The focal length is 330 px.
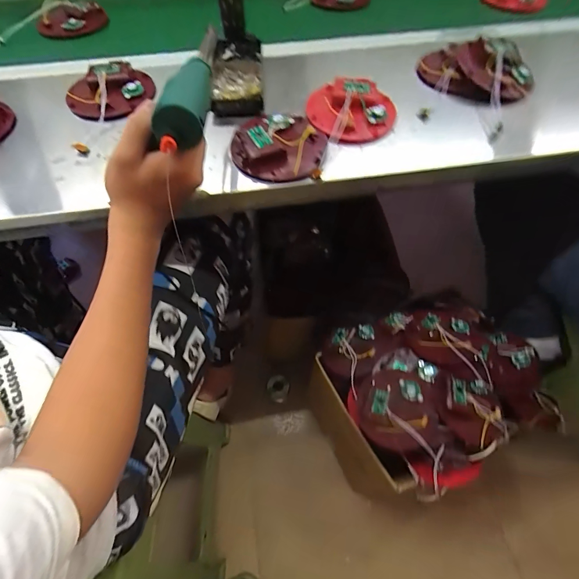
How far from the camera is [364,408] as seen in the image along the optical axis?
538 millimetres

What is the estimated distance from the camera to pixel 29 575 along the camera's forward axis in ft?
0.60

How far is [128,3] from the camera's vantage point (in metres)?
0.62

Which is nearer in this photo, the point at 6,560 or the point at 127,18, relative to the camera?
the point at 6,560

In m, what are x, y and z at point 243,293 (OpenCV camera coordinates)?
(-0.088, 0.008, 0.638)

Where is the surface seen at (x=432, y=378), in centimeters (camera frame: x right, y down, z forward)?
(23.7, 14.7, 55.3)

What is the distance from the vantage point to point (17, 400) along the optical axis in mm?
321

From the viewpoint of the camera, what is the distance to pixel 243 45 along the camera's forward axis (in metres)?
0.51

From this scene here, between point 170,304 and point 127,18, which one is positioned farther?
point 127,18

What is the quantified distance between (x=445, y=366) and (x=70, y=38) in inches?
35.23

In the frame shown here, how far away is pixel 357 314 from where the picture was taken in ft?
2.57

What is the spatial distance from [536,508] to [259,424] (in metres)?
0.76

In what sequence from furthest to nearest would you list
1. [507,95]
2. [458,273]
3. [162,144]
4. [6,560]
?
[458,273], [507,95], [162,144], [6,560]

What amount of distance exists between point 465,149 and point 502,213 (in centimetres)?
29.2

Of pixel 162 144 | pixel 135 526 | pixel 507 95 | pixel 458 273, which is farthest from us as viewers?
pixel 458 273

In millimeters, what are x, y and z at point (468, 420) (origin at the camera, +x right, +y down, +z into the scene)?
(272, 198, 508)

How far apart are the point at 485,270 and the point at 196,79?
79.5 cm

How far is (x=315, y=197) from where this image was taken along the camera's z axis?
42.8 cm

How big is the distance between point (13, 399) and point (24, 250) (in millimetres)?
397

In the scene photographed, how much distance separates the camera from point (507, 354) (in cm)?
58.9

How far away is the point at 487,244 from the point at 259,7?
70.3 cm

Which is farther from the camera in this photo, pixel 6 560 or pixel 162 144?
pixel 162 144

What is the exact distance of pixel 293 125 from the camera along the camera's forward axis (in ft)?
1.48
